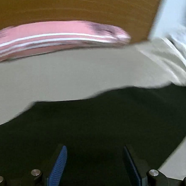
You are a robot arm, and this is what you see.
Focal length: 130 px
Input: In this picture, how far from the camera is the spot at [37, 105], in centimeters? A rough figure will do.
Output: 29
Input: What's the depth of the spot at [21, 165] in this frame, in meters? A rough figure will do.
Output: 0.17
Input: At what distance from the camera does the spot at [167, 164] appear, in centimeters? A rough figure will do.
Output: 23
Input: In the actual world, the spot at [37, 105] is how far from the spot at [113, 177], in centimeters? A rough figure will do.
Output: 23
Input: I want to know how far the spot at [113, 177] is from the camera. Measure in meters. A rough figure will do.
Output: 0.18
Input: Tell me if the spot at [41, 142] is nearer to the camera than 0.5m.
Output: Yes
